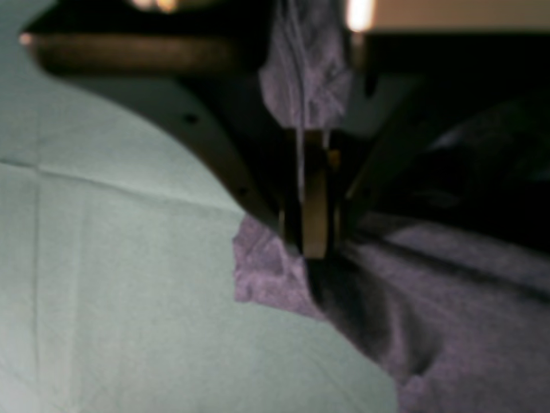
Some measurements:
is the surface at <126, 273> nearer to camera compared to the surface at <24, 327>
Yes or no?
Yes.
Quick one: the surface at <36, 355> nearer the lens than the surface at <147, 346>? Yes or no?
No.
Checking: how far is the surface at <79, 347> from my camera right now (meters)?
0.310
In three-dimensional space, how far apart are the surface at <126, 273> and the surface at <196, 397> (meters)?
0.116
How far apart are the surface at <36, 355> and the surface at <147, 346> in real space, point to point (meters)?
0.167
Give me the range from the camera to the surface at <196, 397>. In meters, please.
0.252
What's the distance to the surface at <79, 202> from the camera position (meters)?
0.287
